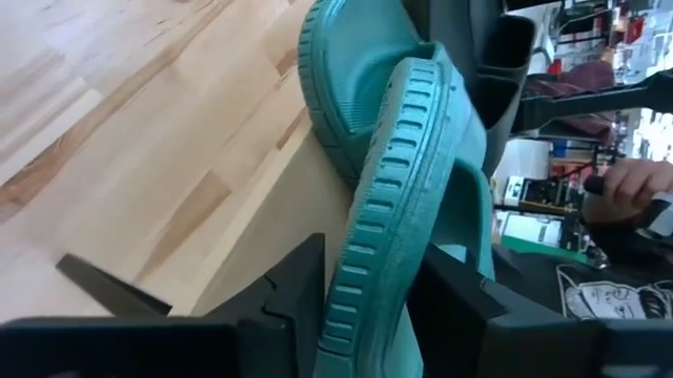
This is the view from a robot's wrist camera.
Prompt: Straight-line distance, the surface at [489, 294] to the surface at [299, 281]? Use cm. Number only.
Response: 3.9

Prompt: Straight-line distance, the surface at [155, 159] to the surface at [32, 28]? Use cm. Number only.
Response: 10.6

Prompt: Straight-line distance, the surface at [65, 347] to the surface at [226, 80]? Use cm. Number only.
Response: 31.5

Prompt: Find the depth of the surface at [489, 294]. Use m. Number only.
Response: 0.068

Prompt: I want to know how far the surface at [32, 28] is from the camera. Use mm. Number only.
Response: 207

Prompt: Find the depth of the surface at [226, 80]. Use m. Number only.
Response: 0.315

